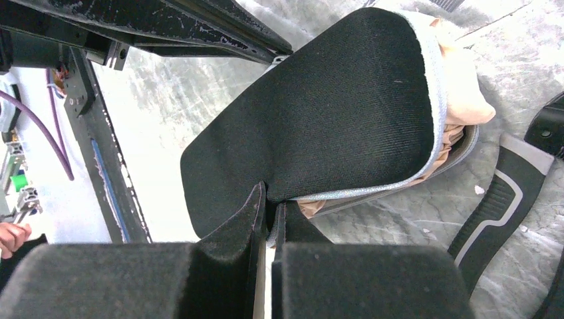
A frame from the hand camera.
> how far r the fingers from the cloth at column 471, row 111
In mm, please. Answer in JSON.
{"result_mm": 93}
